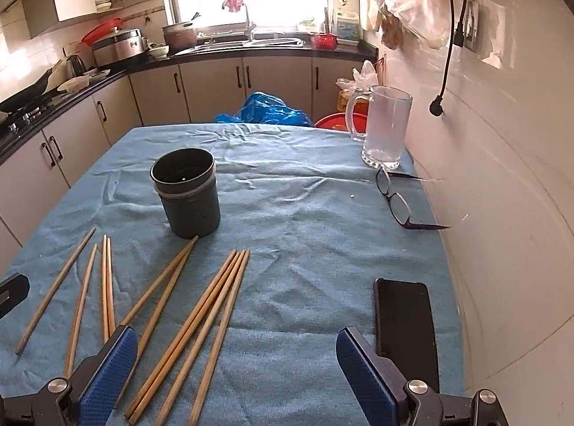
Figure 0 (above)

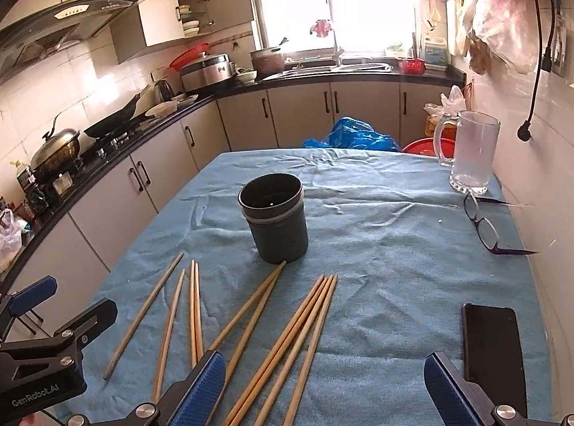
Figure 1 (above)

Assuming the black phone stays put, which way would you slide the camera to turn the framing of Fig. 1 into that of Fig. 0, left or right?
right

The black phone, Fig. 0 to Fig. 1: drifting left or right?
right

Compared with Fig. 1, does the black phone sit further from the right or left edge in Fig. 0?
right

